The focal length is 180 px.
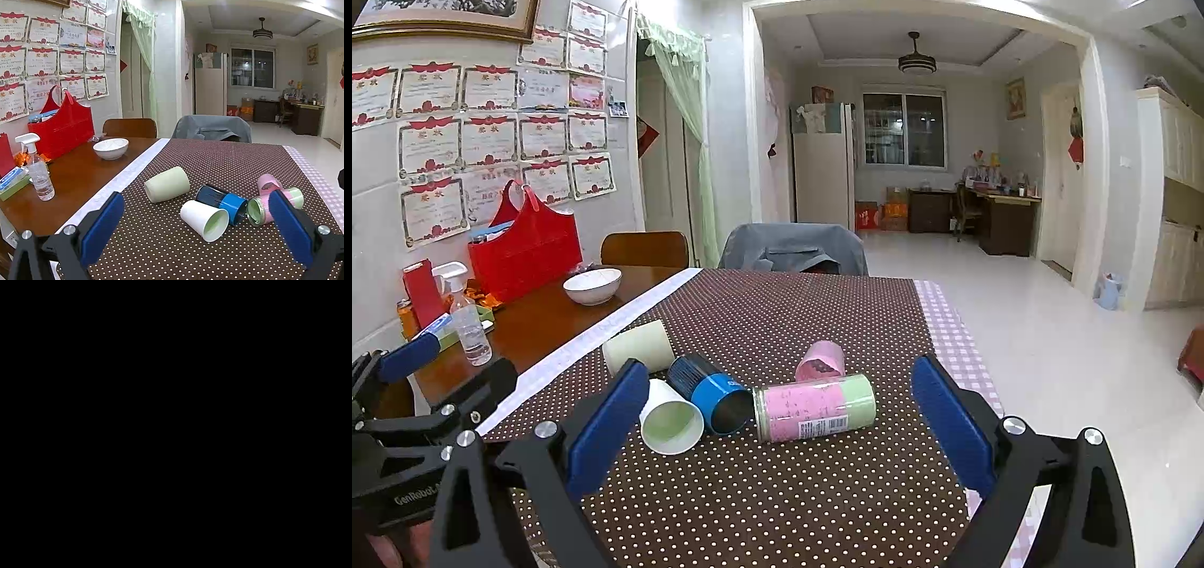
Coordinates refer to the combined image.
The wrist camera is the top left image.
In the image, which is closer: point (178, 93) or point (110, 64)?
point (110, 64)

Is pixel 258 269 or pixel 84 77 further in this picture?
pixel 84 77

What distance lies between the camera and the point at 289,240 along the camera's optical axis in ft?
0.23

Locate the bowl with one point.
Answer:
[111,148]

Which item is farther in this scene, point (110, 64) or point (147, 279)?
point (110, 64)

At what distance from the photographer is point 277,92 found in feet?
14.10

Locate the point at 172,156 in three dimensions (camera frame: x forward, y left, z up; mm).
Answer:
(735, -3, -68)

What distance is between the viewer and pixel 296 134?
3.27 meters

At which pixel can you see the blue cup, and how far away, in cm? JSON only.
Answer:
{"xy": [221, 202], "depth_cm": 34.2}

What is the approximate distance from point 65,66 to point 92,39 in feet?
1.23

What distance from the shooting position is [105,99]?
4.826 ft

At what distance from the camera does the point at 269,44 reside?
155.51 inches

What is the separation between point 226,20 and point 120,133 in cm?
383.7

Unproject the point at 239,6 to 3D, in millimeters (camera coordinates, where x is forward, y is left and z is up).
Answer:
(2477, -1197, 2589)

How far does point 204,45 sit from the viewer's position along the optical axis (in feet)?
12.92

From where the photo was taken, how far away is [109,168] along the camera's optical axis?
0.66 m

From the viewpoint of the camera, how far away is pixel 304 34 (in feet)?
9.22

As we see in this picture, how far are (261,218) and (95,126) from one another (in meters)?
1.37

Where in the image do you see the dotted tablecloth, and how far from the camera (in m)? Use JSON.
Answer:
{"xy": [165, 265], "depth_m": 0.255}

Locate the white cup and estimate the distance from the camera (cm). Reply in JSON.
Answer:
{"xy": [204, 220], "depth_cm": 29.1}

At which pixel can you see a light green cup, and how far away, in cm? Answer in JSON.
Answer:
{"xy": [167, 184], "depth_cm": 42.8}

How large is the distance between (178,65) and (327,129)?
3557mm
